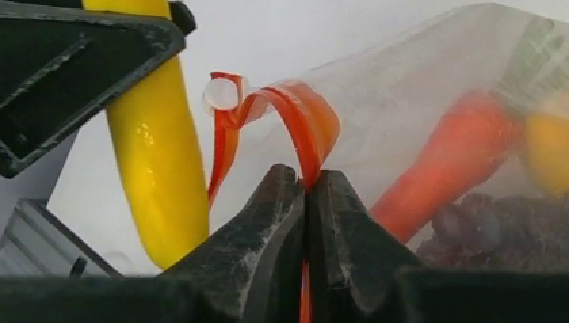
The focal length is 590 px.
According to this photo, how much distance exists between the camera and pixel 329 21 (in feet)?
1.624

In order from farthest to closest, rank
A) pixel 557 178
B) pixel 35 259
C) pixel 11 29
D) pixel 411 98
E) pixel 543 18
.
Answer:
pixel 35 259 → pixel 411 98 → pixel 543 18 → pixel 557 178 → pixel 11 29

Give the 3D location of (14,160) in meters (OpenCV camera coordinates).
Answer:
(-0.104, -0.001, 0.231)

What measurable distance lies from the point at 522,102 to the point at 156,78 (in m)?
0.238

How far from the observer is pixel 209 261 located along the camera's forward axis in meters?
0.089

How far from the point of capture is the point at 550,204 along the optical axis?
32.5 cm

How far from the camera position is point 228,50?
22.25 inches

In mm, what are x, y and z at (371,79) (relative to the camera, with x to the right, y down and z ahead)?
(68, -64, 448)

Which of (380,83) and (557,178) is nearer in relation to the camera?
(557,178)

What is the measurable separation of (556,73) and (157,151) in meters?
0.256

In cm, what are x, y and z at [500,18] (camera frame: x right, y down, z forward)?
(15.2, -10.0, 39.6)

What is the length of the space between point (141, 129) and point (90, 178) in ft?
1.457

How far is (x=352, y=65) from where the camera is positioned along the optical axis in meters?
0.456

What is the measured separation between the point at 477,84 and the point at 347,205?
30.5cm

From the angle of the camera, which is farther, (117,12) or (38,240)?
(38,240)

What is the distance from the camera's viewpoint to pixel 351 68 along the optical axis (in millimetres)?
457

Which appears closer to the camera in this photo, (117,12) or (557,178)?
(117,12)

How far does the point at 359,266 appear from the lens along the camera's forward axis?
3.36 inches

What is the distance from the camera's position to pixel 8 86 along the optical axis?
230 millimetres

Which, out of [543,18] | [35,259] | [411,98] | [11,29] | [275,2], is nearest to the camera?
[11,29]

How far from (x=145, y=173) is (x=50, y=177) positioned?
1.739 ft

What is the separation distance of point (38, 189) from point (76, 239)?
12.4 cm

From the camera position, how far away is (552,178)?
0.330 meters
